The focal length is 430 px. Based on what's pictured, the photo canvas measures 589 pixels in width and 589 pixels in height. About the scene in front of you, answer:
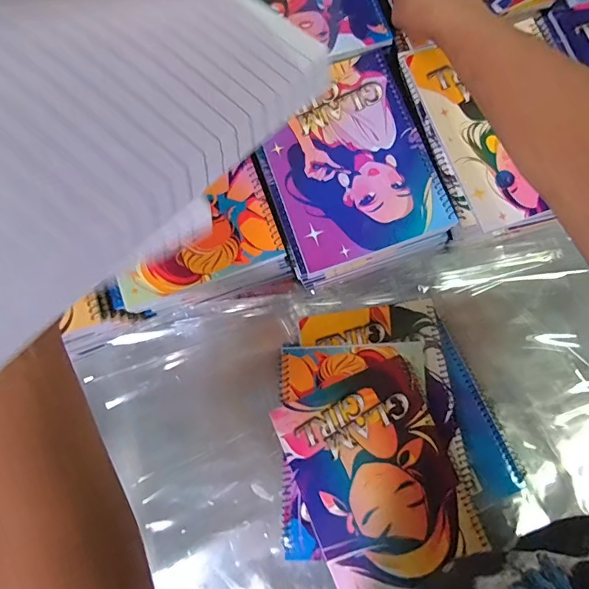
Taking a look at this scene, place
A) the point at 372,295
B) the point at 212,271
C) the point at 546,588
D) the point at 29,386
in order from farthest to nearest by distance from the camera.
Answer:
the point at 372,295
the point at 212,271
the point at 546,588
the point at 29,386

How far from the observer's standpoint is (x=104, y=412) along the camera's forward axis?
0.45 metres

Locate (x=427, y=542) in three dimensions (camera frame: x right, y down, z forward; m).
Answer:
(0.126, 0.230, 0.406)

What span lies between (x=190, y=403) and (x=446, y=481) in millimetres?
268

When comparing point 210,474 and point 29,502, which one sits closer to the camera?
point 29,502

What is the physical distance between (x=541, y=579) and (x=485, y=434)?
196 millimetres

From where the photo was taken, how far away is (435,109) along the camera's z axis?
401 mm

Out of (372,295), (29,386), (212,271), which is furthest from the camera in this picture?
(372,295)

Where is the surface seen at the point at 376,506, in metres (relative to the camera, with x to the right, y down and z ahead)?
(0.080, 0.200, 0.416)

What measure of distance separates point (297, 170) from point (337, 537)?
346mm

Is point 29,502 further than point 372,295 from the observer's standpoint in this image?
No

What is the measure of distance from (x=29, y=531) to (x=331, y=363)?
0.927ft

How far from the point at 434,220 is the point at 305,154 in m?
0.14

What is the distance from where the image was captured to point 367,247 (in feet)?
1.28

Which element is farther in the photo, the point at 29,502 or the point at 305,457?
the point at 305,457

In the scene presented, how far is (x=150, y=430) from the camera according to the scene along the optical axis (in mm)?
462

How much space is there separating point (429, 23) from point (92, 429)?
0.38 meters

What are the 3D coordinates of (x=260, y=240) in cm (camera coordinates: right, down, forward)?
(-2.9, -5.0, 39.4)

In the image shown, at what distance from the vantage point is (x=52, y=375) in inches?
8.61

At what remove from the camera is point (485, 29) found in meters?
0.30

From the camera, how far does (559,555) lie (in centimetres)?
25.1

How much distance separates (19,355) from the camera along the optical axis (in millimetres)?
201

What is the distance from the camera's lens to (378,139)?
15.86 inches
